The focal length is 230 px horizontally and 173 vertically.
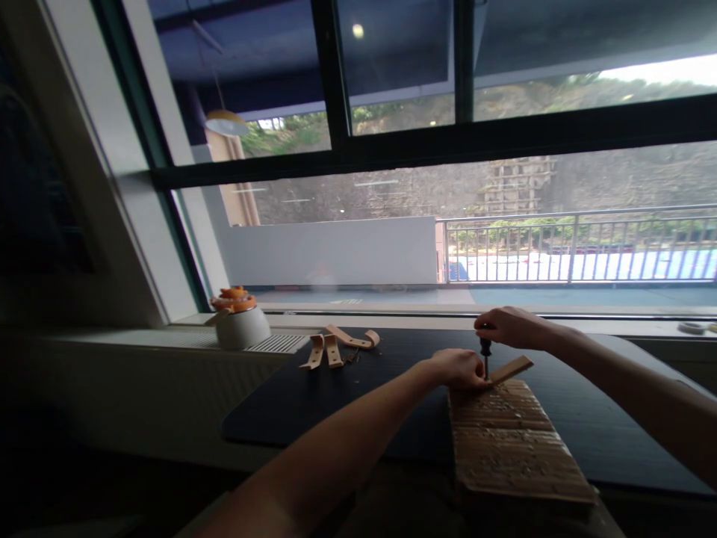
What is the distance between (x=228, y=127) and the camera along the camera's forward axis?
2099 mm

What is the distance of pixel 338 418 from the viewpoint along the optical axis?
242mm

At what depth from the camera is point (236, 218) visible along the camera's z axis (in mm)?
4048

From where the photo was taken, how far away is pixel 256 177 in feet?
2.694

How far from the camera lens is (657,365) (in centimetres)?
34.0

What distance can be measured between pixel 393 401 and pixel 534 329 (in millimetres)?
195

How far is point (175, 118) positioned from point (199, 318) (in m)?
0.976

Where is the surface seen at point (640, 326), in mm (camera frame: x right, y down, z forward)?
(780, 214, 511)

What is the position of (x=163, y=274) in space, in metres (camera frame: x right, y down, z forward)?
(-0.677, 0.023, 0.982)

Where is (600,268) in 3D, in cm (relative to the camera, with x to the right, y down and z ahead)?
(313.0, -1.5, 247.6)

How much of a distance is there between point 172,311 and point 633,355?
1.358m

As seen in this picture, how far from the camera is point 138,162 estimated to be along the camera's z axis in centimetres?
88.4

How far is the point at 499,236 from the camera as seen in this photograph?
2756 mm

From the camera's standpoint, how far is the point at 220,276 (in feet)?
3.785

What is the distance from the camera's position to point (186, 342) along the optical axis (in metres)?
0.816
